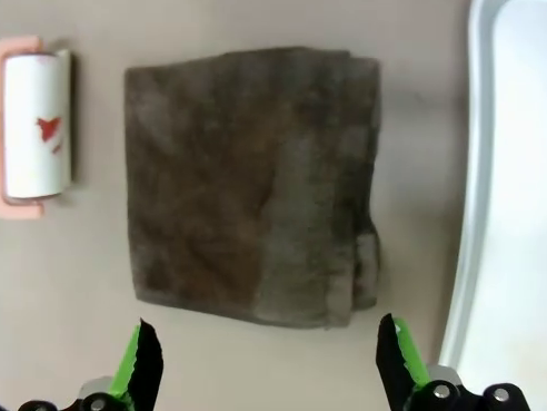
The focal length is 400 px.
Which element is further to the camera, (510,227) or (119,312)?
(119,312)

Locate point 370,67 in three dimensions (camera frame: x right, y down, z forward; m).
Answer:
(0.052, -0.072, 0.202)

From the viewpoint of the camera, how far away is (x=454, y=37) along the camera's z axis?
0.195 meters

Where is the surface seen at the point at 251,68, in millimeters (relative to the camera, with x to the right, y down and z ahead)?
(-12, -78, 225)

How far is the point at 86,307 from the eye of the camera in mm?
317

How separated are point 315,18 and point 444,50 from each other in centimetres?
7.6

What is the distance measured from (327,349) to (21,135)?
25.2 cm

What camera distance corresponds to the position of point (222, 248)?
248 millimetres

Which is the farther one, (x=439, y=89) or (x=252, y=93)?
(x=252, y=93)

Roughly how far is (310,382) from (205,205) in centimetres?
13.8

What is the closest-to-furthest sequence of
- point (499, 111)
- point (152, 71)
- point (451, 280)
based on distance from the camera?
point (499, 111) → point (451, 280) → point (152, 71)

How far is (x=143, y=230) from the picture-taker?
10.58 inches

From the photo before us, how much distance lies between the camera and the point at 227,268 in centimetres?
25.0

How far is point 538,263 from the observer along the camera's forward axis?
19.7 cm

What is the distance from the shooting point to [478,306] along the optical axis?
0.211 metres

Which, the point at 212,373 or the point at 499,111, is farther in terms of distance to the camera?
the point at 212,373

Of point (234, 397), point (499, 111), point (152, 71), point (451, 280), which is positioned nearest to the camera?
point (499, 111)

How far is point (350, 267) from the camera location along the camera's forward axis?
0.724 ft

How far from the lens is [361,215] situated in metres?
0.224

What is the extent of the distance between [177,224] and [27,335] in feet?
0.837

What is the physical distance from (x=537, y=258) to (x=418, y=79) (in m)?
0.122

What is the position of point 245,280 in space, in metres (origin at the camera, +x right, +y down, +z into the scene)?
(-0.017, 0.046, 0.247)

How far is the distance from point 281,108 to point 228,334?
15.6 centimetres
